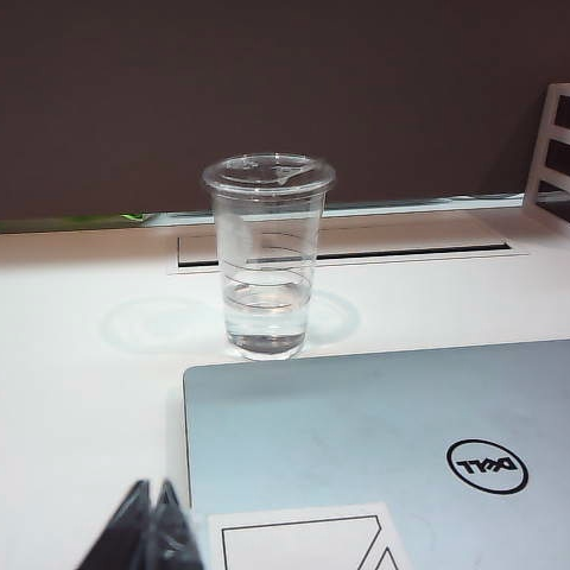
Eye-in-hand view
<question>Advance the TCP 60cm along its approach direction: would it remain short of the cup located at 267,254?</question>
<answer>no</answer>
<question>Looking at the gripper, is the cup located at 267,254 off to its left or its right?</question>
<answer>right</answer>
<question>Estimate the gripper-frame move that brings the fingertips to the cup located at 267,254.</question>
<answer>right: 5.0cm, down: 8.3cm, forward: 27.6cm</answer>
